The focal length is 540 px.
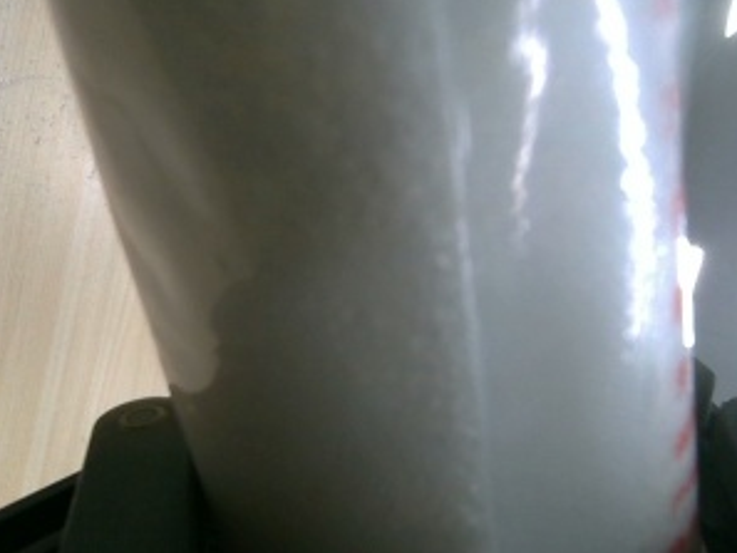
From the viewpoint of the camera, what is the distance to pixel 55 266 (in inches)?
8.97

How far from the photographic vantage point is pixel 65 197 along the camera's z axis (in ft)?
0.730

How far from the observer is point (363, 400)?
0.181 feet

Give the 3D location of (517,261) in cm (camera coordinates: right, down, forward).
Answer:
(1.5, -0.1, 5.4)

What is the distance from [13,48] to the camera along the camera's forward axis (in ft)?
0.590

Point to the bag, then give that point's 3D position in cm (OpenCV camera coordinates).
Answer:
[430, 293], at (0.6, 0.2, 5.3)

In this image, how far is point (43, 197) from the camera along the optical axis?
0.692ft

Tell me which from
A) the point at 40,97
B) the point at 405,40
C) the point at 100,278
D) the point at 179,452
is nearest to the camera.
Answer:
the point at 405,40

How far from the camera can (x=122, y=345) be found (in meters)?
0.294

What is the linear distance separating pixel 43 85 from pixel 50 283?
0.265ft

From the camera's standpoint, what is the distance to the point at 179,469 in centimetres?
6.9

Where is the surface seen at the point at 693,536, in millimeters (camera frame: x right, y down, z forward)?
(40, 32, 65)

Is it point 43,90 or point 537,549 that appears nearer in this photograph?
point 537,549

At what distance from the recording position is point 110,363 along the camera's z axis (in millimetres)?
288

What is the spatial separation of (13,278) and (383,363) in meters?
0.206

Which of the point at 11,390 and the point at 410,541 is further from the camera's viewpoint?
the point at 11,390

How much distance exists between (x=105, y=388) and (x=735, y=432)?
29.2cm
